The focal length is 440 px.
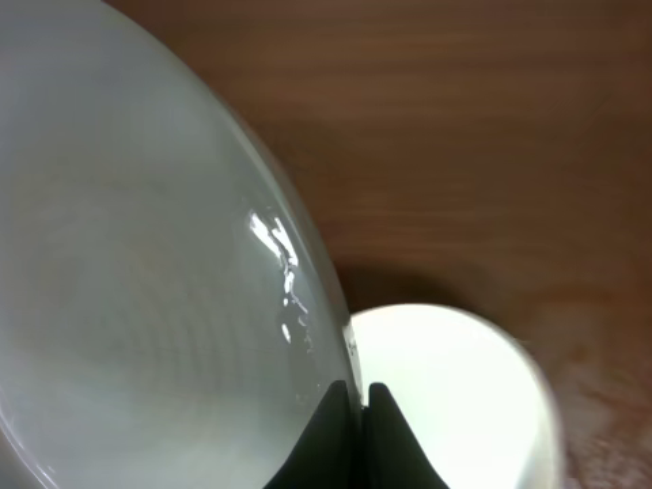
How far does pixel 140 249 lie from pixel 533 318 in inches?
10.22

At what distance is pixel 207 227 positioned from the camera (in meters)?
0.109

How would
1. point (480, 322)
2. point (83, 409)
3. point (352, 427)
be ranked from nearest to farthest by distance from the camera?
point (352, 427), point (83, 409), point (480, 322)

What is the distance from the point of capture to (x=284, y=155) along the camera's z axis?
0.326 metres

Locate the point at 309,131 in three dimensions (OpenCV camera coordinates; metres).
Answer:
(-0.012, -0.083, 0.325)

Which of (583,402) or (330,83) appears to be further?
(330,83)

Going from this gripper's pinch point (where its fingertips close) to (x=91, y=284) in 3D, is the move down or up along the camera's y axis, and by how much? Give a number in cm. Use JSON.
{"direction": "up", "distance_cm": 2.4}

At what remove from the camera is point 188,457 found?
0.424 feet

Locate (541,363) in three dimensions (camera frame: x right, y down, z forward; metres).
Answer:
(0.145, 0.080, 0.285)

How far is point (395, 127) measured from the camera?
31.5cm

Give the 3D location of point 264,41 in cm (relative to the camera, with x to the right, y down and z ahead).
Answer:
(-4.6, -15.4, 33.7)

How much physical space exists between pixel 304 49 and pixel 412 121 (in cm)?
9.8

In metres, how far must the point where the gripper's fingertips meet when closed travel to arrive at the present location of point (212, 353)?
0.044

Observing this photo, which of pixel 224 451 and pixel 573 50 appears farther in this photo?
pixel 573 50

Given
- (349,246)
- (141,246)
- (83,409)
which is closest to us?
(141,246)

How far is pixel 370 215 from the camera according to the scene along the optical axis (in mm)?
312

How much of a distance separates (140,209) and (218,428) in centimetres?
6.3

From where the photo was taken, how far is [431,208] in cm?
30.6

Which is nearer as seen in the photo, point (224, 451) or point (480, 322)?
point (224, 451)

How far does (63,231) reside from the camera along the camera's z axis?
4.84 inches

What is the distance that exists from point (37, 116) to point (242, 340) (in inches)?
2.97

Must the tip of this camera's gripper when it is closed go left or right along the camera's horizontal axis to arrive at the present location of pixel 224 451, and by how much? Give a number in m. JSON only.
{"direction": "left", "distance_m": 0.035}

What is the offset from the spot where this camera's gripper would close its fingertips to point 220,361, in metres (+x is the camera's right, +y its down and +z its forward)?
(-0.034, -0.004, 0.024)

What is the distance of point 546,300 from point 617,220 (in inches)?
2.89

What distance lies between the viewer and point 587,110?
29.5 cm

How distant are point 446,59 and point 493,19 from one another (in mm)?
45

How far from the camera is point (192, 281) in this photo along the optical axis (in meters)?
0.114
